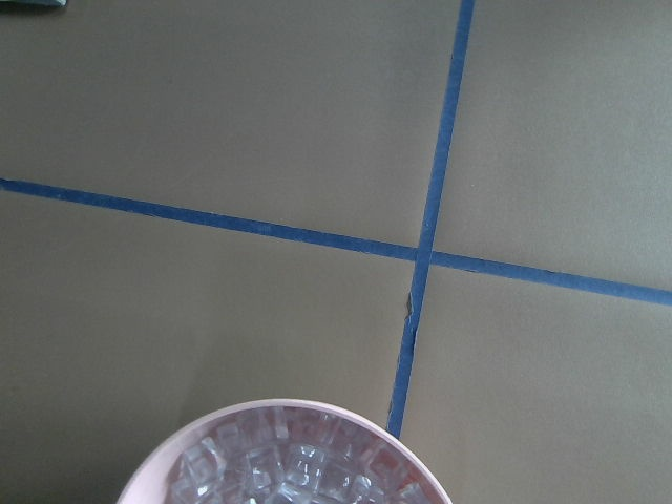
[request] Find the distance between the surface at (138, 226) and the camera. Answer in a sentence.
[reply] Relative to the camera, the surface at (138, 226) sits at a depth of 14.9 inches.
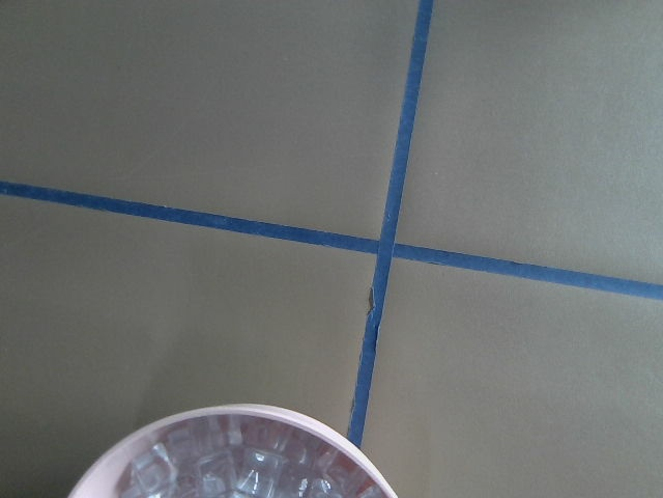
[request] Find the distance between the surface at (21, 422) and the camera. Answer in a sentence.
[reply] Relative to the camera, the surface at (21, 422) sits at a depth of 13.8 inches.
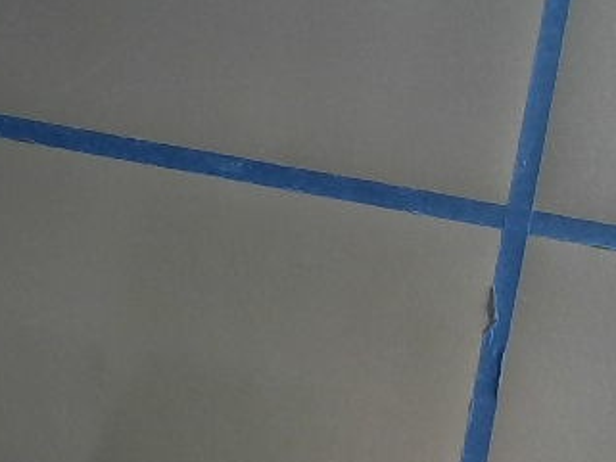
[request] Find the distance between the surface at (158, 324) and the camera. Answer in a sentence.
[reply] Relative to the camera, the surface at (158, 324) sits at a depth of 14.8 inches.
